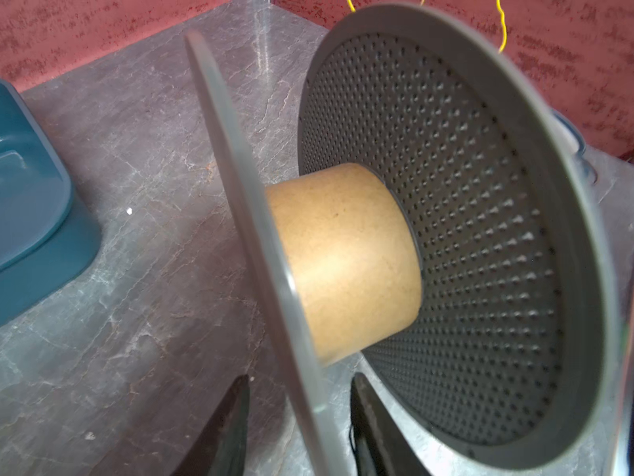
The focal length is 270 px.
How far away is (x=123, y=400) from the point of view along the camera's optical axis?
0.188 meters

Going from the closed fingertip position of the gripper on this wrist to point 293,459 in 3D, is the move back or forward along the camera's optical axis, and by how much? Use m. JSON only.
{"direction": "forward", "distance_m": 0.089}

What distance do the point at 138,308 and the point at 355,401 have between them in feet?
0.712

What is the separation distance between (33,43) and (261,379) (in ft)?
1.731

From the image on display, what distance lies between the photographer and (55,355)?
19.7 centimetres

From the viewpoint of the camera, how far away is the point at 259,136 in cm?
33.7

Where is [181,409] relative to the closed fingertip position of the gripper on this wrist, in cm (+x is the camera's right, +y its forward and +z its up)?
(-9.2, 9.5, -6.7)

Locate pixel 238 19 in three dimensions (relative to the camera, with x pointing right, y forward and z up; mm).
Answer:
(-147, 485, 379)

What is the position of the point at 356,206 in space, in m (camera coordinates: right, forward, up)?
(0.017, 0.117, 0.013)

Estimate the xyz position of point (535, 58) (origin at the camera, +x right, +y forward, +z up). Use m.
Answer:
(0.317, 0.411, 0.244)

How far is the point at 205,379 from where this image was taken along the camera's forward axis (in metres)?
0.200

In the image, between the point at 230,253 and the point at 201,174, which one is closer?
the point at 230,253

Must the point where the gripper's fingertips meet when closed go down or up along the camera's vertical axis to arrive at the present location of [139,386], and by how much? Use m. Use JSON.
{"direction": "down", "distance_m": 0.055}

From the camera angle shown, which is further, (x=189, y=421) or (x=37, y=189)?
(x=37, y=189)

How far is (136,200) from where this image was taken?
0.898 ft

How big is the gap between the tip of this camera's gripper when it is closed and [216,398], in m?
0.137

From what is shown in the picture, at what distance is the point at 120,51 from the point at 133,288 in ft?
1.298

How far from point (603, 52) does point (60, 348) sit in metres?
0.673

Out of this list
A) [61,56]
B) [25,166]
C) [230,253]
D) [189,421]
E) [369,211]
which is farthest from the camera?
[61,56]

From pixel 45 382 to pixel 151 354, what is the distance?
77 mm

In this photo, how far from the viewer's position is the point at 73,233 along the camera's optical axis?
202 mm

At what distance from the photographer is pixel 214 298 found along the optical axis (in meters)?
0.232

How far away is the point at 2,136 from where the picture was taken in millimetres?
283

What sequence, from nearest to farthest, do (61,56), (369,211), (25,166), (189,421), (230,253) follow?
(369,211)
(189,421)
(230,253)
(25,166)
(61,56)

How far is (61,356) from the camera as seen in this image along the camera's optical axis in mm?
197

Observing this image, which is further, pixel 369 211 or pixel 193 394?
pixel 193 394

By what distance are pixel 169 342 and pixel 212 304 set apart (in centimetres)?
4.2
